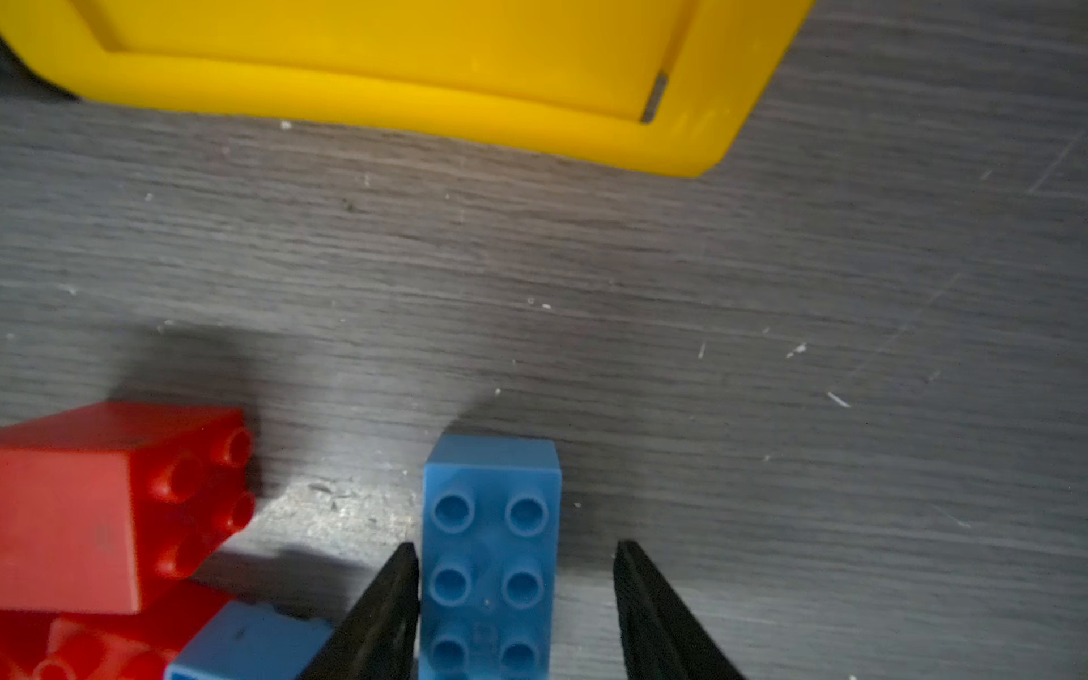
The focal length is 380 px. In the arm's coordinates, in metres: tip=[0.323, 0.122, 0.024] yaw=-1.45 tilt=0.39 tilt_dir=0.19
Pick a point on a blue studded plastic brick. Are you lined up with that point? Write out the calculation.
Blue studded plastic brick: at (493, 480)
Spot straight below the gripper: (529, 559)
Error right in the image ≈ -0.008 m
Error up in the image ≈ 0.023 m
Image right, in the arm's axes = (cos(yaw), sin(yaw)) = (cos(-1.45), sin(-1.45)) = (0.121, -0.993)
Image up, in the arm's axes = (-sin(yaw), cos(yaw)) = (0.993, 0.121)
Move = error right × image right + error up × image up = -0.008 × (0.121, -0.993) + 0.023 × (0.993, 0.121) = (0.022, 0.011) m
Goal = tip + move = (0.323, 0.122) + (0.022, 0.011) = (0.345, 0.133) m
Distance to move = √(0.022² + 0.011²) = 0.025 m
Lined up (within 0.02 m)? 0.025 ≥ 0.02, so no
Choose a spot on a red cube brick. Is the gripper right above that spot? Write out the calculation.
Red cube brick: at (122, 480)
Spot straight below the gripper: (529, 559)
Error right in the image ≈ -0.078 m
Error up in the image ≈ 0.027 m
Image right, in the arm's axes = (cos(yaw), sin(yaw)) = (cos(-1.45), sin(-1.45)) = (0.121, -0.993)
Image up, in the arm's axes = (-sin(yaw), cos(yaw)) = (0.993, 0.121)
Move = error right × image right + error up × image up = -0.078 × (0.121, -0.993) + 0.027 × (0.993, 0.121) = (0.017, 0.081) m
Goal = tip + move = (0.323, 0.122) + (0.017, 0.081) = (0.340, 0.203) m
Distance to move = √(0.017² + 0.081²) = 0.083 m
Lined up (within 0.02 m)? 0.083 ≥ 0.02, so no
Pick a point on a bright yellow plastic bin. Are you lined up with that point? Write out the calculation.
Bright yellow plastic bin: at (629, 83)
Spot straight below the gripper: (529, 559)
Error right in the image ≈ 0.016 m
Error up in the image ≈ 0.092 m
Image right, in the arm's axes = (cos(yaw), sin(yaw)) = (cos(-1.45), sin(-1.45)) = (0.121, -0.993)
Image up, in the arm's axes = (-sin(yaw), cos(yaw)) = (0.993, 0.121)
Move = error right × image right + error up × image up = 0.016 × (0.121, -0.993) + 0.092 × (0.993, 0.121) = (0.093, -0.005) m
Goal = tip + move = (0.323, 0.122) + (0.093, -0.005) = (0.416, 0.117) m
Distance to move = √(0.093² + (-0.005)²) = 0.093 m
Lined up (within 0.02 m)? 0.093 ≥ 0.02, so no
